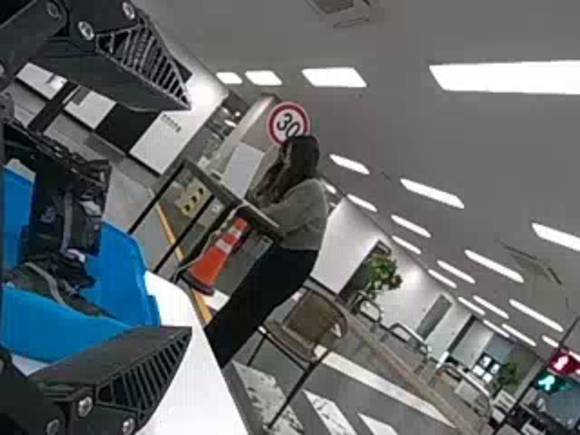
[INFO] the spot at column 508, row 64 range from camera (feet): 7.8
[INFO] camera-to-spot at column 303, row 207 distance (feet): 7.2
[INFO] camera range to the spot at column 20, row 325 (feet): 1.2
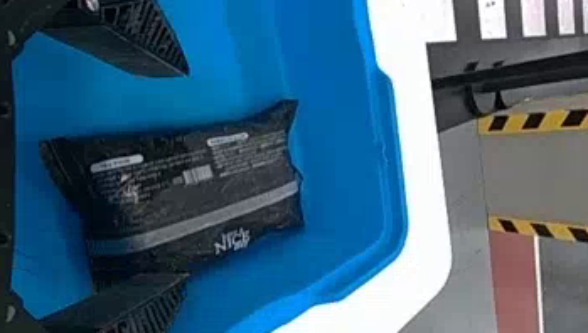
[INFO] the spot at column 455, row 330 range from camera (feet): 6.5
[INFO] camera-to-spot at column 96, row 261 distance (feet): 0.6
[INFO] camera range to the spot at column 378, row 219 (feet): 0.8
